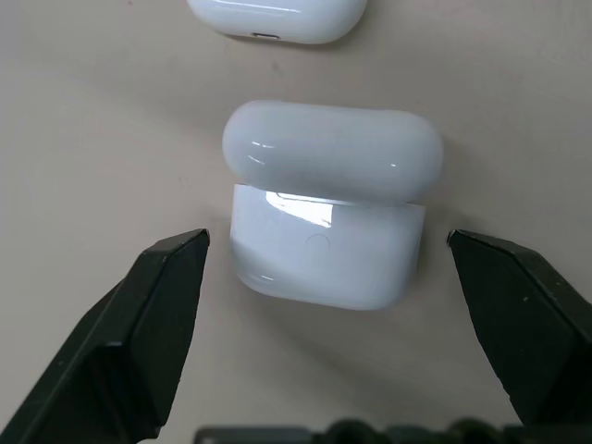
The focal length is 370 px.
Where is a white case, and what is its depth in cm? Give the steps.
Pixel: (290, 20)
Edges: (204, 21), (357, 21)
Size in the image = 357 − 204 = 153 px
True size ≈ 3.9 cm
Depth = focal length × true size / size in the image = 370 × 3.9 / 153 = 9.4 cm
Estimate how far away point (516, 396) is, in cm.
7.3
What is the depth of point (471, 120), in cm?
9.6
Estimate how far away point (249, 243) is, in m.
0.094
